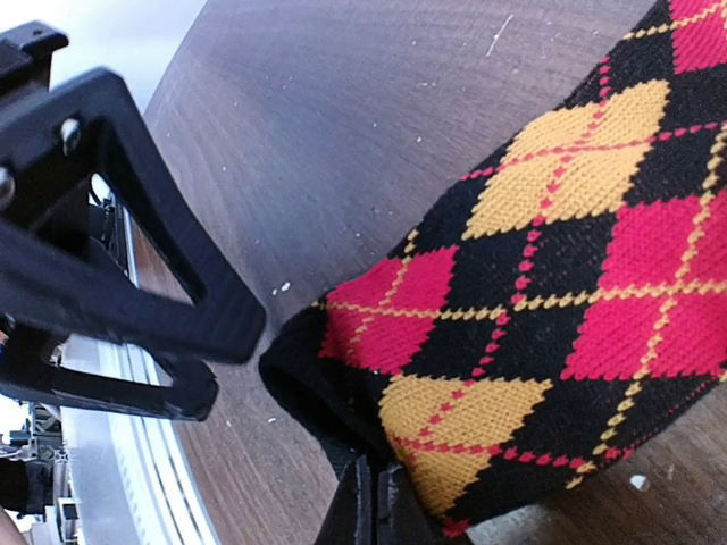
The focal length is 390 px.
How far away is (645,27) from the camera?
68 millimetres

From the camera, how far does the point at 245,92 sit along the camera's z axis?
0.704 ft

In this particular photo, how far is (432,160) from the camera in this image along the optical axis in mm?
111

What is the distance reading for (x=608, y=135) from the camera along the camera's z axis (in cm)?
7.1

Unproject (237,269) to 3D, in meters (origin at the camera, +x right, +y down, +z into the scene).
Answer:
(-0.061, 0.000, 0.172)

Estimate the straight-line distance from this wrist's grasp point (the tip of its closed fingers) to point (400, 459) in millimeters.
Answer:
14

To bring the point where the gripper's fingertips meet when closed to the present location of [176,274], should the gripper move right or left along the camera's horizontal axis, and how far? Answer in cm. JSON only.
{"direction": "left", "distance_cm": 4.6}

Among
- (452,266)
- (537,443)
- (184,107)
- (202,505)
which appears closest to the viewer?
(537,443)

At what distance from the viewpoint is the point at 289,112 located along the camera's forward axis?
0.565 ft

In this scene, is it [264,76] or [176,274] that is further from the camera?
[264,76]

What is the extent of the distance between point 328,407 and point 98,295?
0.063 meters

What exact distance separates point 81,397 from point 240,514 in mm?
91

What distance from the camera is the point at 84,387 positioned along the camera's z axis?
90mm

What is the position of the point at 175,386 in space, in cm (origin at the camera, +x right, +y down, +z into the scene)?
(-6.0, 3.6, 10.5)

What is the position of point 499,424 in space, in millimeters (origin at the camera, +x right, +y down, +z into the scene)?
(27, 32, 72)

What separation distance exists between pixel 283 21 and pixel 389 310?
0.213 metres

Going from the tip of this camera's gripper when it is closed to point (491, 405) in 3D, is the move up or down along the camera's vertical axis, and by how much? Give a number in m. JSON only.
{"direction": "up", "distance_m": 0.026}

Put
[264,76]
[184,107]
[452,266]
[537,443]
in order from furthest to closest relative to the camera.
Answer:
[184,107]
[264,76]
[452,266]
[537,443]

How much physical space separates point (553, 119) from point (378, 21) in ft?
0.341

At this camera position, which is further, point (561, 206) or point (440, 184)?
point (440, 184)

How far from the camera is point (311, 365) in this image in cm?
10.2

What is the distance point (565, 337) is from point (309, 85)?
0.154m

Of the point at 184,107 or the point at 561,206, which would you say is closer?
the point at 561,206

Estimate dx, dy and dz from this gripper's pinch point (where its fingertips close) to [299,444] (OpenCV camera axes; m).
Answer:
(-0.026, 0.006, 0.032)

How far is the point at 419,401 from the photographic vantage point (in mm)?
84

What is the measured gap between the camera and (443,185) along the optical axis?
10.7 cm

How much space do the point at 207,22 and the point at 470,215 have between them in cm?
44.3
